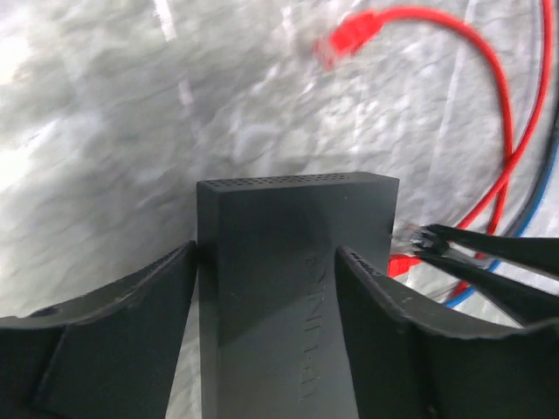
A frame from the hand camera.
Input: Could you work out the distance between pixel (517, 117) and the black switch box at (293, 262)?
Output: around 239 mm
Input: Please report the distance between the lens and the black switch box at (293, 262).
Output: around 148 mm
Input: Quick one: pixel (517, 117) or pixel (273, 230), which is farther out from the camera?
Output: pixel (517, 117)
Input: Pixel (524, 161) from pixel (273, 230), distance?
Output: around 266 mm
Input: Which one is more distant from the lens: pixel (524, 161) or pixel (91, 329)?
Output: pixel (524, 161)
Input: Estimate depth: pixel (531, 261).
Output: around 140 mm
